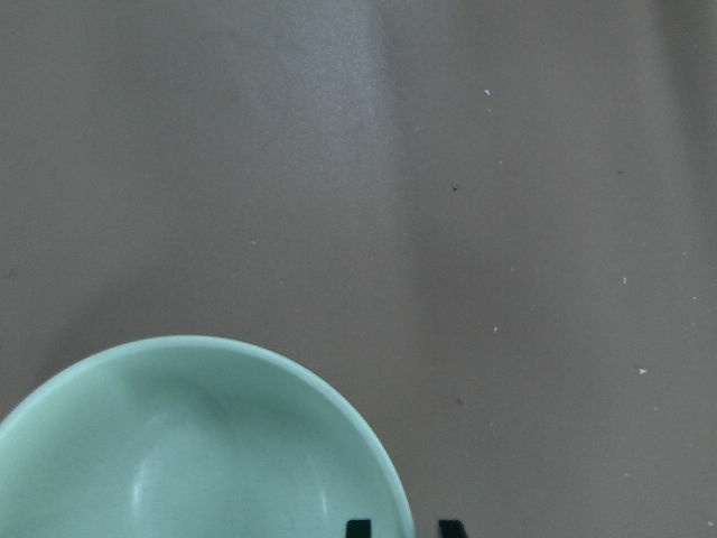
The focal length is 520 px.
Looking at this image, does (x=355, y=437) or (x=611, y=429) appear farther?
(x=611, y=429)

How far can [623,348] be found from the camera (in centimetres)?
20.9

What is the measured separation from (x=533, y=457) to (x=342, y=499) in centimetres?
7.8

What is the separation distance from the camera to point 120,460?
188mm

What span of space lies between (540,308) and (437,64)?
0.365 feet

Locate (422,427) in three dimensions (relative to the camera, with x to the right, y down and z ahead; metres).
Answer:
(0.025, 0.063, 0.205)

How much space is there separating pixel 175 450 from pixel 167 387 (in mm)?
35

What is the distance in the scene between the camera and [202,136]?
0.216 meters

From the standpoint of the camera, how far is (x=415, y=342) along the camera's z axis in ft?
0.685

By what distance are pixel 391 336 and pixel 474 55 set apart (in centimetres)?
12.4

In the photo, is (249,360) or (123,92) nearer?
(249,360)

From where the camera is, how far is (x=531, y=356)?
209 millimetres

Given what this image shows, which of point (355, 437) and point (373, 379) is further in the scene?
point (373, 379)

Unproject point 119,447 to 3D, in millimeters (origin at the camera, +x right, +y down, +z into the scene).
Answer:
(-86, 65, 185)

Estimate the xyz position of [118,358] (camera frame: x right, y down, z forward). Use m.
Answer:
(-0.071, 0.027, 0.152)

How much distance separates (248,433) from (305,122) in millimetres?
127

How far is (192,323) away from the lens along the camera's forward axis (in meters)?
0.208

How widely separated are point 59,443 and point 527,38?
0.770 feet

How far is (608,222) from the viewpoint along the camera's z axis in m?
0.214

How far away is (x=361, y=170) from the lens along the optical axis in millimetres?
215

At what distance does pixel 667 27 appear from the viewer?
22.3 centimetres
